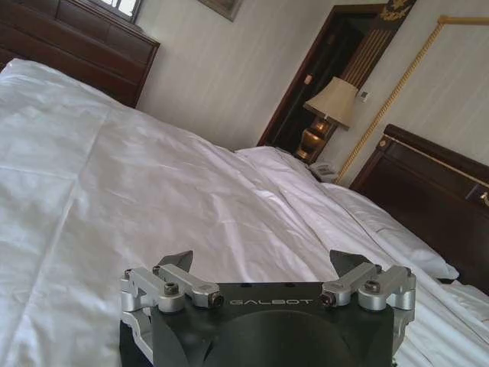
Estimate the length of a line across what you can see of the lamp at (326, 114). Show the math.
Real size ≈ 58.0 cm
Endpoints: (302, 138), (355, 87)
Apparent size = √((355 − 302)² + (138 − 87)²) = 74 px
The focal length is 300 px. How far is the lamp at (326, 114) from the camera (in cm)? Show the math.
Distance = focal length × real size ÷ apparent size = 300 × 58.0 ÷ 74 = 235.1 cm
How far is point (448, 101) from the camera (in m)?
1.917
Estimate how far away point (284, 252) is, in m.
0.878
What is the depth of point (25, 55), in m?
2.343
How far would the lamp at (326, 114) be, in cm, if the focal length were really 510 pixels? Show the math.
Distance = focal length × real size ÷ apparent size = 510 × 58.0 ÷ 74 = 399.7 cm
